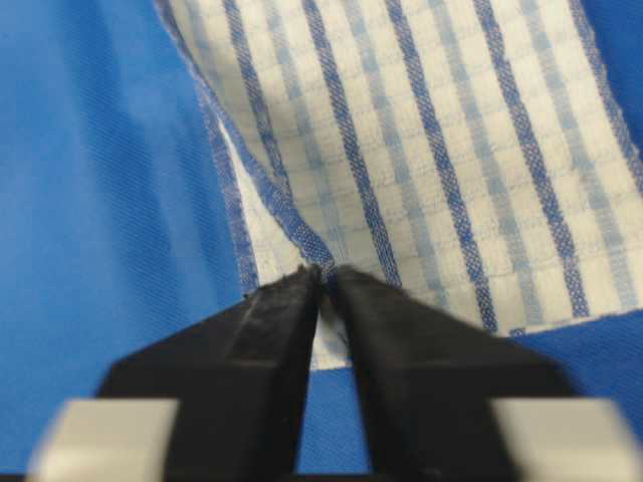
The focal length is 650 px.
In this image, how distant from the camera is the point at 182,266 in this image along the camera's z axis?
0.736 feet

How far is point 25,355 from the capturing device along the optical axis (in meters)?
0.235

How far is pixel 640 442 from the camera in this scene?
0.637 ft

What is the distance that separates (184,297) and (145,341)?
0.021m

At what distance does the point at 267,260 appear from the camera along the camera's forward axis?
217 mm

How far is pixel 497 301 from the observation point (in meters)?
0.201

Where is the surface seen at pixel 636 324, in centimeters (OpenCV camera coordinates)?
(9.7, 2.3, 19.7)

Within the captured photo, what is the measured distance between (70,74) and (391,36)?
0.387 feet

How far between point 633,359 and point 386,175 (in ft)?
0.309

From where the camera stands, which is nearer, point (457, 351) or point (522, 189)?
point (457, 351)

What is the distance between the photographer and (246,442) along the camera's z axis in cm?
7.7

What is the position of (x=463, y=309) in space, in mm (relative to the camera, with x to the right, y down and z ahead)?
(46, 19, 204)

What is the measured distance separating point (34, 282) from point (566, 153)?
0.612 feet

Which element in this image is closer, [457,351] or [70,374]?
[457,351]

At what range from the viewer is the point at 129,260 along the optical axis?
0.228 meters

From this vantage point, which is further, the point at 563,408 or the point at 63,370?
the point at 63,370

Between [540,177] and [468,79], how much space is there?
1.51 inches

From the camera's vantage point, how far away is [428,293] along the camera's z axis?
8.13 inches

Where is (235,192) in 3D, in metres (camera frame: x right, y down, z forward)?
(-0.028, -0.020, 0.222)

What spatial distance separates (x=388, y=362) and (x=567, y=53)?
5.91 inches

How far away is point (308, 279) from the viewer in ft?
0.439
